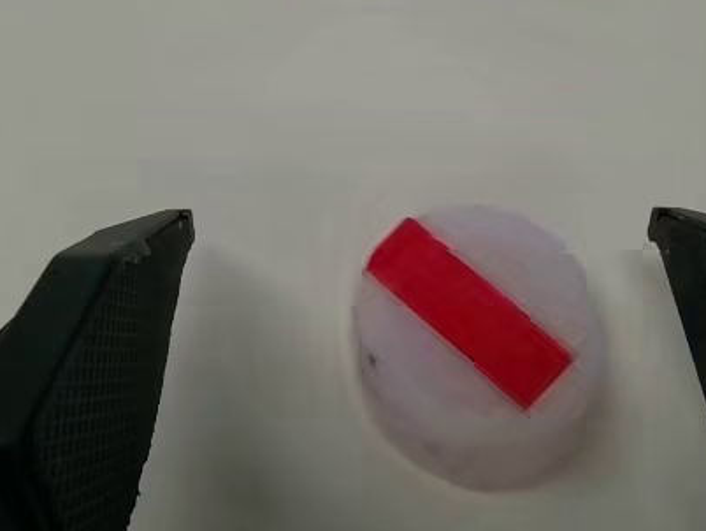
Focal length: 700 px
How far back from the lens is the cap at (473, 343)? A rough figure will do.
That's 9 cm.
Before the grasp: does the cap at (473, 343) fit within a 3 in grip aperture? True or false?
True.
